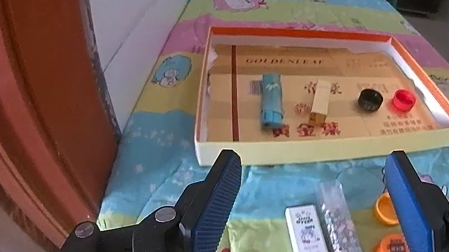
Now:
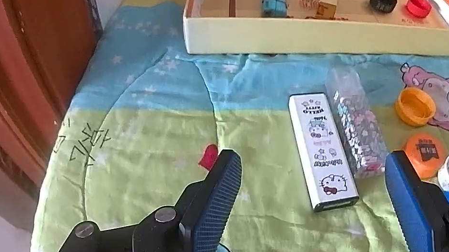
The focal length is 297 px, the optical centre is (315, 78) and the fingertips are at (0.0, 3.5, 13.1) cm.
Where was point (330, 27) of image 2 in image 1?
[320, 144]
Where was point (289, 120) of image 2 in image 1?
[285, 227]
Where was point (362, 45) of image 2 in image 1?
[348, 153]
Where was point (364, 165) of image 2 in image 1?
out of view
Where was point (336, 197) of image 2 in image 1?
out of view
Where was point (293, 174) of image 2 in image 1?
out of view
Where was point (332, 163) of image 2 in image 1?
out of view
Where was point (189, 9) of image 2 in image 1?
[198, 128]
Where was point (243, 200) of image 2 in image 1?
out of view
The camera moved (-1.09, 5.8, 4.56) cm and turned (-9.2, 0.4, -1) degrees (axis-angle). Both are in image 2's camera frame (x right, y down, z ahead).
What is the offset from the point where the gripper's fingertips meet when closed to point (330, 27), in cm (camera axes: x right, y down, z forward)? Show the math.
Same point in image 1: (320, 144)
Lens distortion: small
Corrected for the turn = (320, 144) rotated by (9.2, -0.4, 1) degrees = (317, 95)
Disparity in y = 95 − 27 = 68 px
Pixels from centre = 95 − 78 = 17 px
Depth = (focal length × move down − pixels from centre × move ahead) / disparity = (297 × 5.8 − 17 × 4.56) / 68 = (1722.6 − 77.52) / 68 = 1645.08 / 68 = 24.2 cm
Right of the camera ≈ 1.3 cm
Down from the camera ≈ -4.3 cm
From the fingertips = (right, down, depth) − fingertips = (1.3, -4.3, 24.2) − (0.0, 3.5, 13.1) = (1.3, -7.8, 11.1) cm
Would closing now pinch that exact spot? no
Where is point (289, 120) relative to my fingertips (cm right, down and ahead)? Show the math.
Same point in image 1: (285, 227)
Lens distortion: too large to triangulate
Estimated depth ≈ 19.3 cm
Right of the camera = (x − centre x) × depth / focal length = (289 − 315) × 19.3 / 297 = -1.7 cm
Down from the camera = (y − centre y) × depth / focal length = (120 − 78) × 19.3 / 297 = 2.7 cm
From the fingertips = (right, down, depth) − fingertips = (-1.7, 2.7, 19.3) − (0.0, 3.5, 13.1) = (-1.7, -0.8, 6.2) cm
Would closing now pinch that exact spot? no
